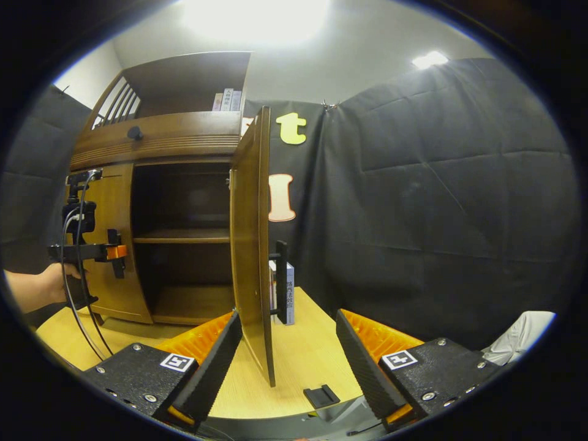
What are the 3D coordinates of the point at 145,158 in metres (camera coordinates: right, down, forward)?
(-0.387, -0.189, 0.382)

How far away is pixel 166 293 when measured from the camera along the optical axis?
2.039 feet

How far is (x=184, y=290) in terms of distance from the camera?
0.685 metres

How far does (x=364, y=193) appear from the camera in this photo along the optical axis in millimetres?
880

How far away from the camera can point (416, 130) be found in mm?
609

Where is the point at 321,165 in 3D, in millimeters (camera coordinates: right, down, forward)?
(180, -412, 1232)

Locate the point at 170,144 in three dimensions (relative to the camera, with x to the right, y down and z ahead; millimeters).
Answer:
(-318, -228, 402)

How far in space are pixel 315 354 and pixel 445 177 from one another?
778 mm

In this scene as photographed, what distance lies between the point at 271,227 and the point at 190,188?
0.628 m

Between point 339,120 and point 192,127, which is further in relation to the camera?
point 339,120

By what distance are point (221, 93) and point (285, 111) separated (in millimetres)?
687

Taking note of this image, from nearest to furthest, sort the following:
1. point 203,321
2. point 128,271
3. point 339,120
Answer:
point 128,271, point 203,321, point 339,120

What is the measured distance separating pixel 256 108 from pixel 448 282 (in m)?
1.571

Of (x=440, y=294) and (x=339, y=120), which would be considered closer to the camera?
(x=440, y=294)

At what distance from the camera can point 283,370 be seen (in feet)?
1.253

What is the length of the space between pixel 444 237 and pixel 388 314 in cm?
42.0

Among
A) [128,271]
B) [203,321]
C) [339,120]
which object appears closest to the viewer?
[128,271]

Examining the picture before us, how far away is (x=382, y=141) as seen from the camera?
0.779 meters

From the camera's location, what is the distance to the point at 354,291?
848 millimetres

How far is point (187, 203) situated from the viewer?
0.725 meters

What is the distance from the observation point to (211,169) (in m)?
0.558

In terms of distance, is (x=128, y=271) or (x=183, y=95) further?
(x=183, y=95)

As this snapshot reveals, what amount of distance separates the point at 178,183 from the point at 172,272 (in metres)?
0.451
